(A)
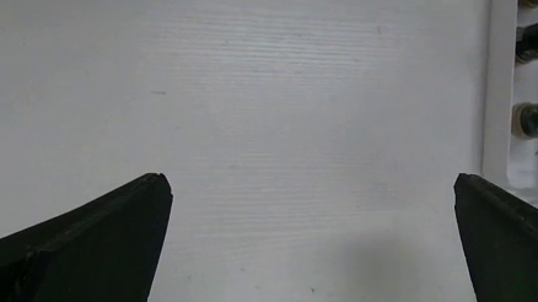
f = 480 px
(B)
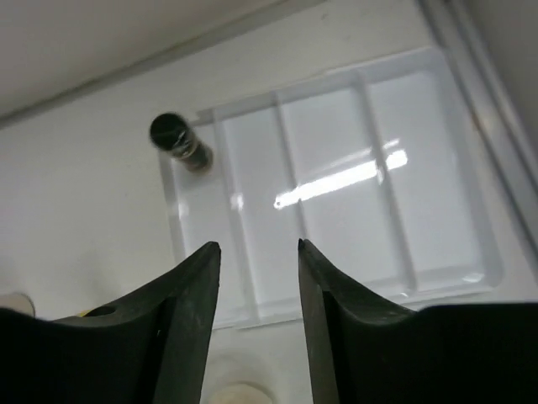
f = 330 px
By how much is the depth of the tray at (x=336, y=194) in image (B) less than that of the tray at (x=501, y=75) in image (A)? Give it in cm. 8.2cm.
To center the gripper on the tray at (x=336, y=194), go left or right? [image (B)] Right.
